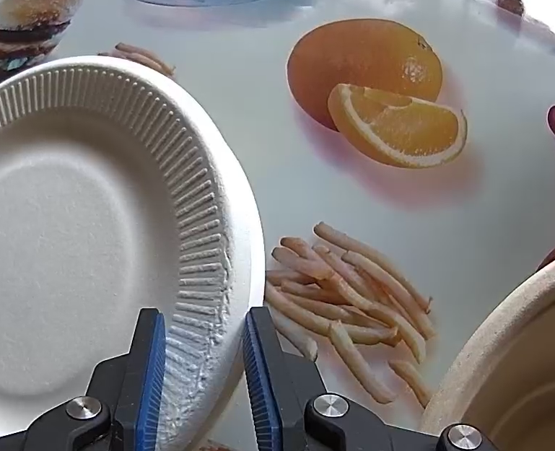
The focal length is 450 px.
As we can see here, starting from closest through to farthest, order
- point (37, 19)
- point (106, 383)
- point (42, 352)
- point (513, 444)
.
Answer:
point (106, 383)
point (513, 444)
point (42, 352)
point (37, 19)

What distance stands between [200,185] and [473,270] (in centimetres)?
9.6

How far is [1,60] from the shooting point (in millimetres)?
215

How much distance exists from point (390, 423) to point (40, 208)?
5.88 inches

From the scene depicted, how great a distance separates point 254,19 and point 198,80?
4.2 cm

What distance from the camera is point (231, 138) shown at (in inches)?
6.72

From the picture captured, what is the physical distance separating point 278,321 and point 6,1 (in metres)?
0.28

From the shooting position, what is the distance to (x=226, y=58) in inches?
7.32

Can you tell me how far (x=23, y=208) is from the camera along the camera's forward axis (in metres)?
0.16

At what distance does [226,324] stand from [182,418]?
30 millimetres

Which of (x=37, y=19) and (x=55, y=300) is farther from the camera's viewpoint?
(x=37, y=19)

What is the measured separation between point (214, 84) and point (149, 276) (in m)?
0.09

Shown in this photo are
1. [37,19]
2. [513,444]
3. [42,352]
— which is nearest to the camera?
[513,444]

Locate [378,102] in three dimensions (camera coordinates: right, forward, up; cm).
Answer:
(4.1, 16.8, 4.7)

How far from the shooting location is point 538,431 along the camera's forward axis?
0.12m

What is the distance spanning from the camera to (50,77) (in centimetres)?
15.7

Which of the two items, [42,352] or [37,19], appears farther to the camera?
[37,19]

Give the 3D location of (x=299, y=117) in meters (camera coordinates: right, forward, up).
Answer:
(0.009, 0.170, 0.042)

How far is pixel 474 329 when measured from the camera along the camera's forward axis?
0.14 metres

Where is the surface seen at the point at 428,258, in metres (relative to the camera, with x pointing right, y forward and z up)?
(0.052, 0.146, -0.011)

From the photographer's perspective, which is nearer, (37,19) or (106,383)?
(106,383)

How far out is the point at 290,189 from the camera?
0.525 ft

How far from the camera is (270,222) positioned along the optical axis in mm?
157
